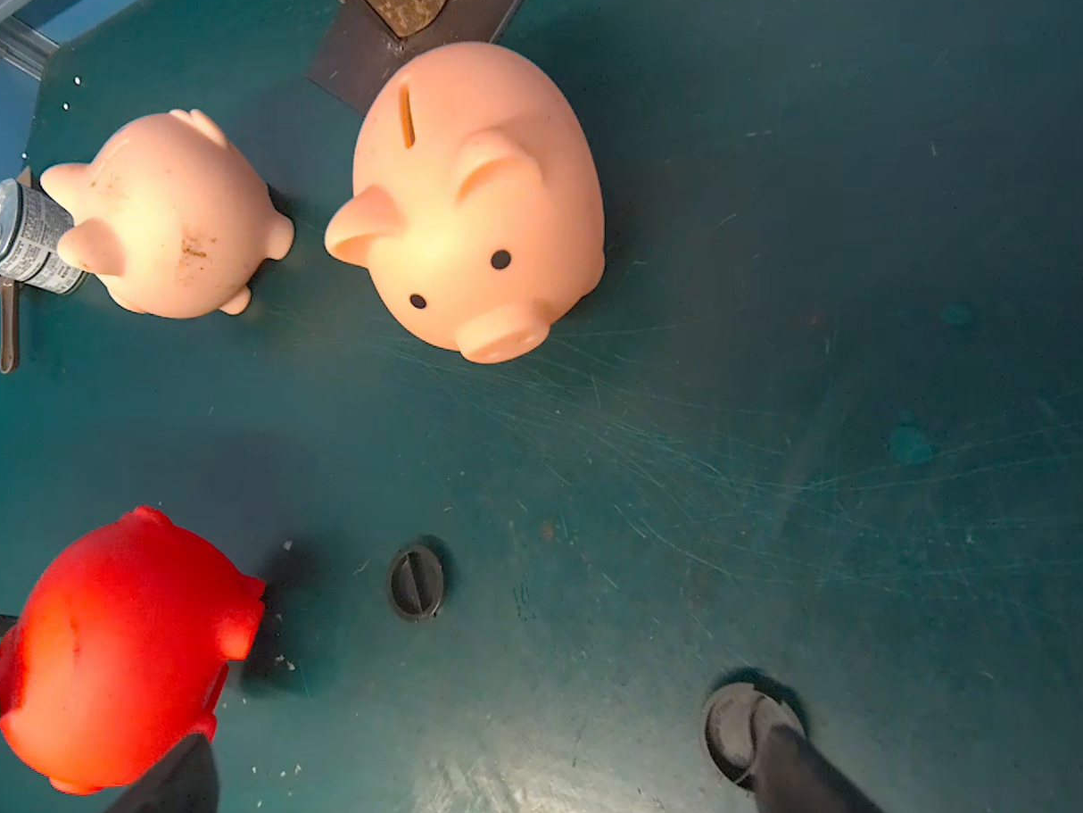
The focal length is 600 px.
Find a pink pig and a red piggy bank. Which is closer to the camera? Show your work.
Pink pig: pixel (468, 222), depth: about 21.1 cm
Red piggy bank: pixel (106, 676), depth: about 26.5 cm
Comparison: 21.1 < 26.5
Closer: pink pig
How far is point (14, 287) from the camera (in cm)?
57.8
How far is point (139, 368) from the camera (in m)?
0.476
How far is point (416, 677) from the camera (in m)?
0.299
